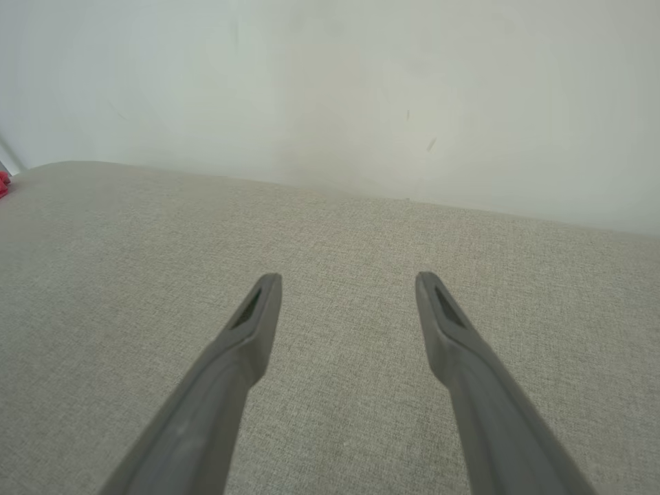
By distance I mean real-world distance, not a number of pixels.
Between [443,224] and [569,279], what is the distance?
4.17 inches

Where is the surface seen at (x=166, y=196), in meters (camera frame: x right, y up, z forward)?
(-0.174, 0.054, 0.376)

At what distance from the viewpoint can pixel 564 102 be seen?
33.0 centimetres

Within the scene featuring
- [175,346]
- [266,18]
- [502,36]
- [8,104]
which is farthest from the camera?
[8,104]

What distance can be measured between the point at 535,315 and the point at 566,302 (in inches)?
1.03

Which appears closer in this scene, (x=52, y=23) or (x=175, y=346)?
(x=175, y=346)

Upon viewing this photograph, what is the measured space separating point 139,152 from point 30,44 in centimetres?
23.9

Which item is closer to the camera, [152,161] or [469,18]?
[469,18]

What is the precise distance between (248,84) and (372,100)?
17.7 cm

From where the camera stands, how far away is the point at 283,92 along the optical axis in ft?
1.516

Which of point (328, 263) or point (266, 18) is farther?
point (266, 18)

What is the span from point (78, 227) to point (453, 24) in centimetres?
41.7

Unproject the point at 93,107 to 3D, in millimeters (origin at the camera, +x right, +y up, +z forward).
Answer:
(-416, 245, 634)

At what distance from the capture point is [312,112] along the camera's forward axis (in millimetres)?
460

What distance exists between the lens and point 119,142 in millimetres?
659

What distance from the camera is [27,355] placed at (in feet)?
0.720

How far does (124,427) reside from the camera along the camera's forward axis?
17.4 centimetres

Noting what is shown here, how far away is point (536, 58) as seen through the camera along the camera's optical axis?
322 mm

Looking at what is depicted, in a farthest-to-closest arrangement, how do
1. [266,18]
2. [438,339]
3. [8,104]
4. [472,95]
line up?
[8,104] → [266,18] → [472,95] → [438,339]

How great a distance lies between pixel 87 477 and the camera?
15.7 cm

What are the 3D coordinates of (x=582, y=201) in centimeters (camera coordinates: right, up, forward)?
(29.5, 5.6, 37.2)

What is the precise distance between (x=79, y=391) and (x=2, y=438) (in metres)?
0.043

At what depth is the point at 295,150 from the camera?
1.662ft
